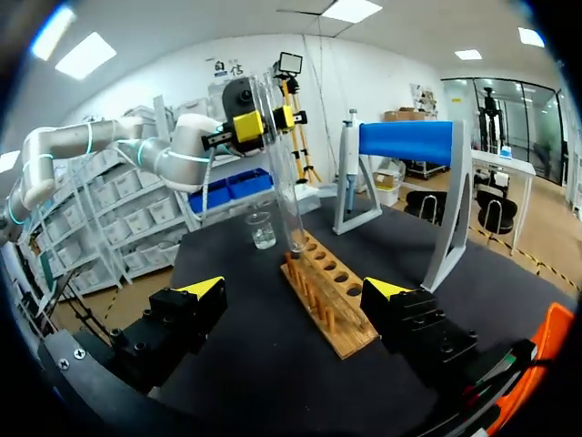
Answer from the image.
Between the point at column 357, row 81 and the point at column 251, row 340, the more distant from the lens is the point at column 357, row 81.
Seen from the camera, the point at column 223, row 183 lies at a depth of two hundred twelve centimetres.
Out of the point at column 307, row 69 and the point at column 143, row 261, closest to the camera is the point at column 143, row 261.
